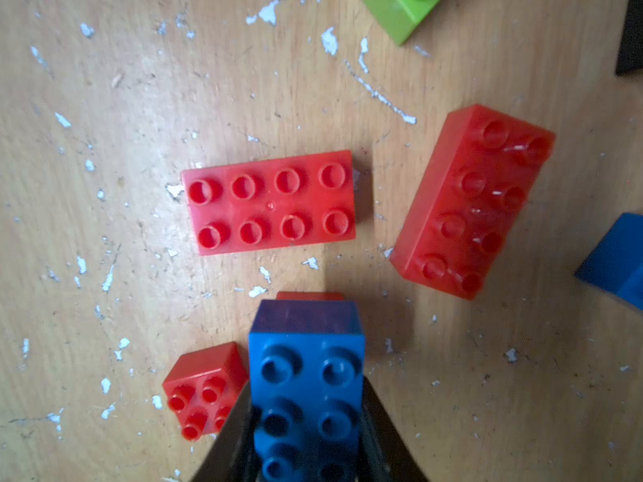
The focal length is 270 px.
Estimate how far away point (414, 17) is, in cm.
8.6
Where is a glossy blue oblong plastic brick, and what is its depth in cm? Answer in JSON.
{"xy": [307, 337], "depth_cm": 7.3}
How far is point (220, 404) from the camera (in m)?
0.12
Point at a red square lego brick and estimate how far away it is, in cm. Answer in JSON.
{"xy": [492, 151], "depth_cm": 9.3}
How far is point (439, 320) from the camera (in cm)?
13.2
